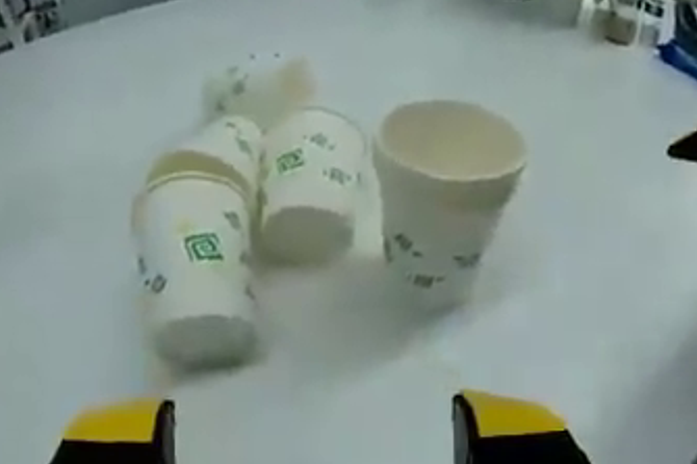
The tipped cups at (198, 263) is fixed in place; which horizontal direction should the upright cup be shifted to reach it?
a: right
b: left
b
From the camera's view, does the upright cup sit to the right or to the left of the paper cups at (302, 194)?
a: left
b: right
b
